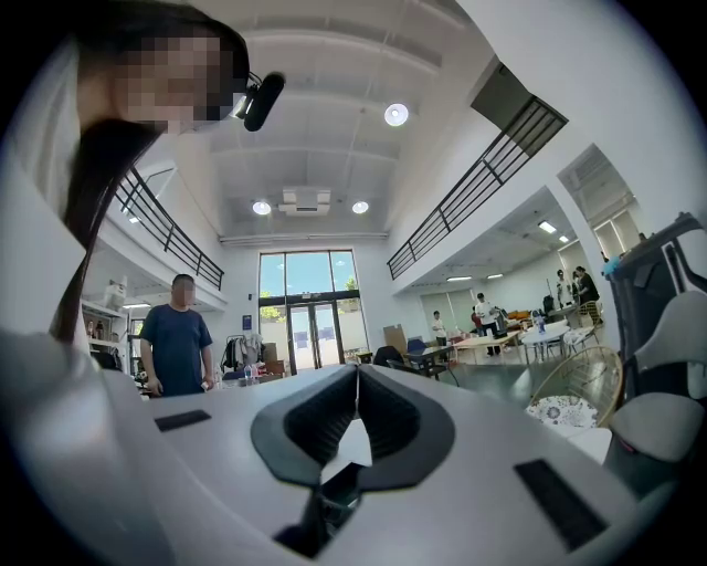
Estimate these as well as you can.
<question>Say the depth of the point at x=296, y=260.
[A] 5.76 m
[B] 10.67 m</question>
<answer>[A] 5.76 m</answer>
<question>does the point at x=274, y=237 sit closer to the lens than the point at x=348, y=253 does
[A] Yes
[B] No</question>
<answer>[A] Yes</answer>
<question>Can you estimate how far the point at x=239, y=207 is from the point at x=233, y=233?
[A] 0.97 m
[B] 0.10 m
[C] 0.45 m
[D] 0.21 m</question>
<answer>[A] 0.97 m</answer>
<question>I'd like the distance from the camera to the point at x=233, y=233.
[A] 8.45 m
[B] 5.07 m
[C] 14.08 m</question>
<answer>[B] 5.07 m</answer>
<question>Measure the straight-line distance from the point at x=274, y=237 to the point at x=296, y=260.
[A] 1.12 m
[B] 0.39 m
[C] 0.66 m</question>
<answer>[A] 1.12 m</answer>
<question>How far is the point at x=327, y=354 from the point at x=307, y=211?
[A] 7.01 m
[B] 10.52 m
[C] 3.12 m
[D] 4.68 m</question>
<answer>[D] 4.68 m</answer>
